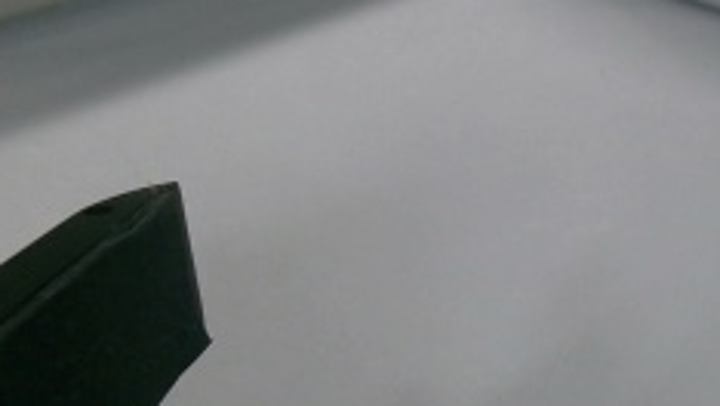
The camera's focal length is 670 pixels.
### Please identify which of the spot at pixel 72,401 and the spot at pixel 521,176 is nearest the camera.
Going with the spot at pixel 72,401.

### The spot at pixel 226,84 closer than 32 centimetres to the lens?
Yep

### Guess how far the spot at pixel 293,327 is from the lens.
Around 16 centimetres.

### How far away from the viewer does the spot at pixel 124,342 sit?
About 8 centimetres from the camera.

